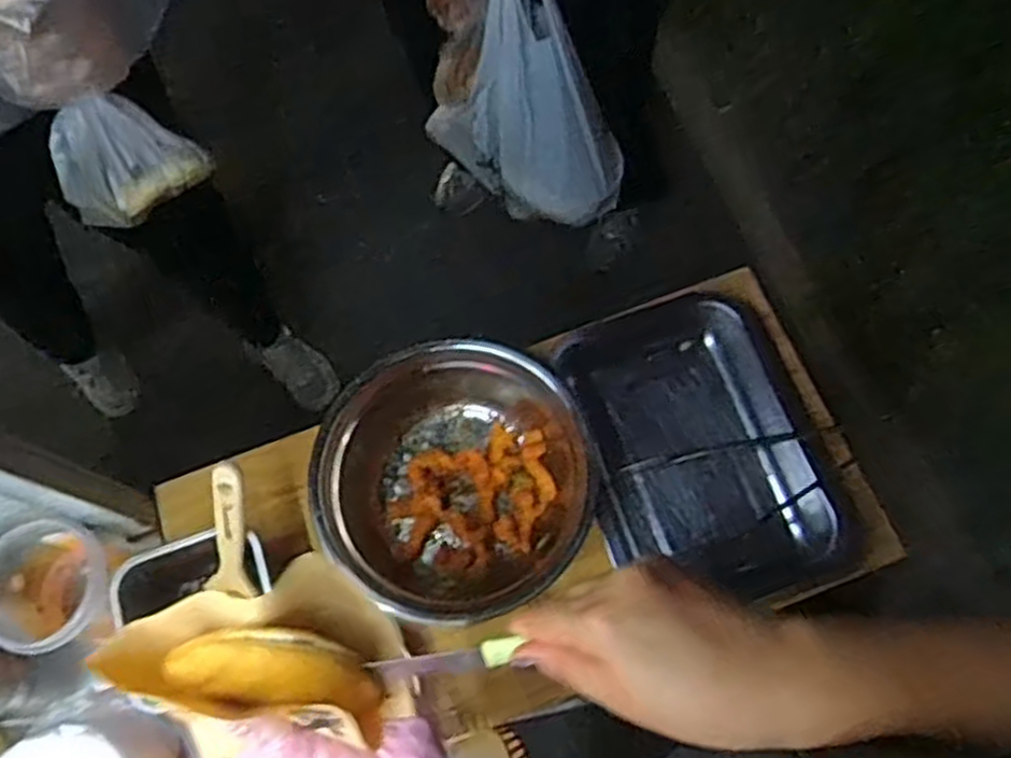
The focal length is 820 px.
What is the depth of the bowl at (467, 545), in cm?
69.1
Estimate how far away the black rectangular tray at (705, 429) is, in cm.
70.7
